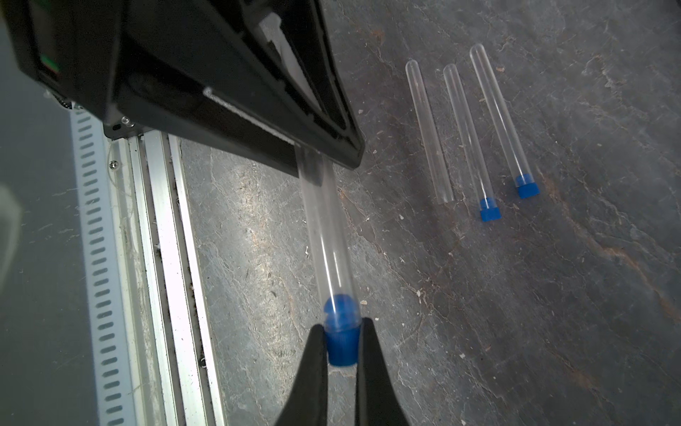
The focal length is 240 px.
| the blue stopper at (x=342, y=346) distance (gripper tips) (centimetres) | 1.4 |
